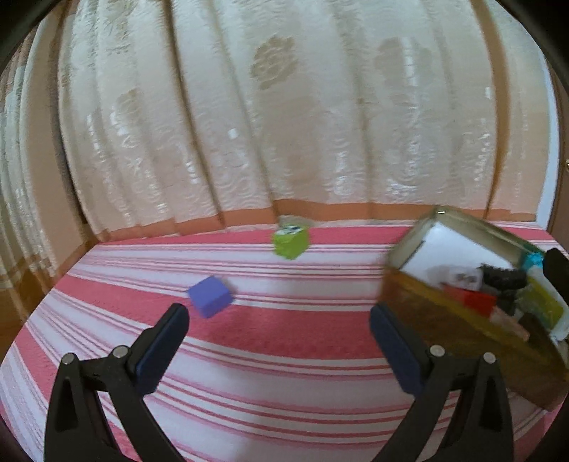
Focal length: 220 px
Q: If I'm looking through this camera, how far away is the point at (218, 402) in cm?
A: 13.1 cm
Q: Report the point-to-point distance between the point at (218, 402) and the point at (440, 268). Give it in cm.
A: 27.7 cm
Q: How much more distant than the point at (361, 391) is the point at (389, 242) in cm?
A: 15.8 cm
